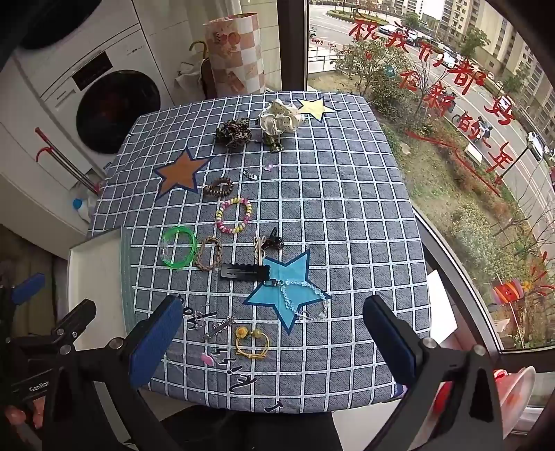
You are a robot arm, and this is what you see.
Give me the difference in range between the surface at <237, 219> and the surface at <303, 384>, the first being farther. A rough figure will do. 11 centimeters
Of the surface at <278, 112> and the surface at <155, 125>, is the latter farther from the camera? yes
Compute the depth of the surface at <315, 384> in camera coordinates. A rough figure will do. 27 centimeters
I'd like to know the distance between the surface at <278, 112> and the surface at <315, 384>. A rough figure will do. 52 centimeters
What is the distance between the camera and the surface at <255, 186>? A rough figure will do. 41 centimeters
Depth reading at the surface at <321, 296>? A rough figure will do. 33 centimeters
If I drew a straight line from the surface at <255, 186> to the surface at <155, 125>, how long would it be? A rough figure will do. 44 centimeters
